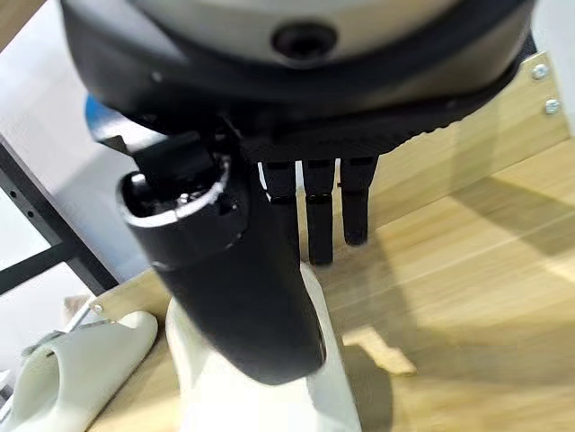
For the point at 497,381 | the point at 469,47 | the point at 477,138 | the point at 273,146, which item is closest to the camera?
the point at 469,47

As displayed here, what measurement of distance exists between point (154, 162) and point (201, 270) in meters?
0.024

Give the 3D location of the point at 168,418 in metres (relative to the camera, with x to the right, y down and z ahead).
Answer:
(-0.084, 0.139, 0.193)

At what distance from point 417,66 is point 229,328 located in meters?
0.068

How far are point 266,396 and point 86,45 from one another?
146 millimetres

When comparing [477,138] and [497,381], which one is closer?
[497,381]

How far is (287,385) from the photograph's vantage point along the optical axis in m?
0.127

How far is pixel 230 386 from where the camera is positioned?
152 mm

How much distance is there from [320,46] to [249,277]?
4.7cm

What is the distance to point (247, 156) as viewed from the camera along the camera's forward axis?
6.6cm

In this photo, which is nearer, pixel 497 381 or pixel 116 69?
pixel 116 69

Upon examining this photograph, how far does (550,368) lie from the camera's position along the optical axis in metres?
0.098

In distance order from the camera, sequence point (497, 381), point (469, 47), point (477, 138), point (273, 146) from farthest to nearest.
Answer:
point (477, 138) → point (497, 381) → point (273, 146) → point (469, 47)

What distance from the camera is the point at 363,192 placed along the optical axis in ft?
0.484

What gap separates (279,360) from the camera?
7.9 centimetres

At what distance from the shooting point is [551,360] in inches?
3.93

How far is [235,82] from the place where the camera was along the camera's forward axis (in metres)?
0.047

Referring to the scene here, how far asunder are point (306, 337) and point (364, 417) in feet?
0.244

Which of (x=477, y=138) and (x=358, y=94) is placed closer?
(x=358, y=94)

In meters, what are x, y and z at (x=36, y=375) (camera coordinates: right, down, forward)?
(-0.234, 0.142, 0.249)

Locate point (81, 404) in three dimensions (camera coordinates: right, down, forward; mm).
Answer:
(-179, 157, 234)

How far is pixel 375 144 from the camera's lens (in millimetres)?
74

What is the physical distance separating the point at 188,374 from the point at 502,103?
0.952 feet
